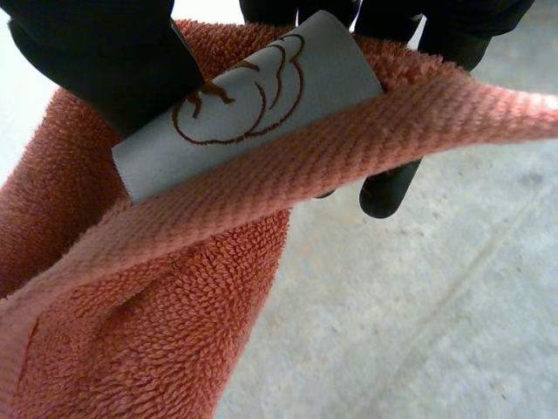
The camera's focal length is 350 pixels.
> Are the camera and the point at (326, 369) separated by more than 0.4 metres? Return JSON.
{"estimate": true}
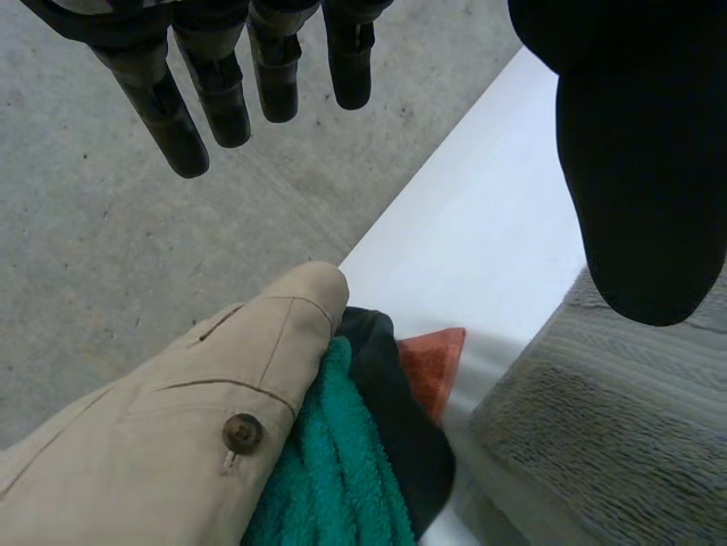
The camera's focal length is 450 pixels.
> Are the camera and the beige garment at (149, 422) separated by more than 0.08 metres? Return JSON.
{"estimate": true}
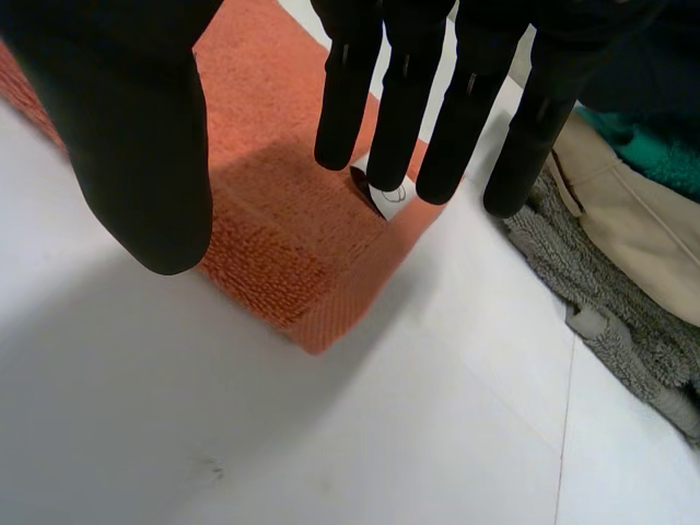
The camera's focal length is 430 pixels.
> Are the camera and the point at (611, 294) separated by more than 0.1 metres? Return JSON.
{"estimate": true}
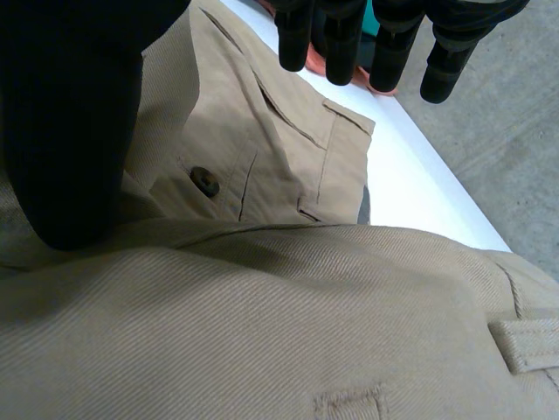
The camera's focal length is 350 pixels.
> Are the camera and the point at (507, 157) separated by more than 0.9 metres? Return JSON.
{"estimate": false}
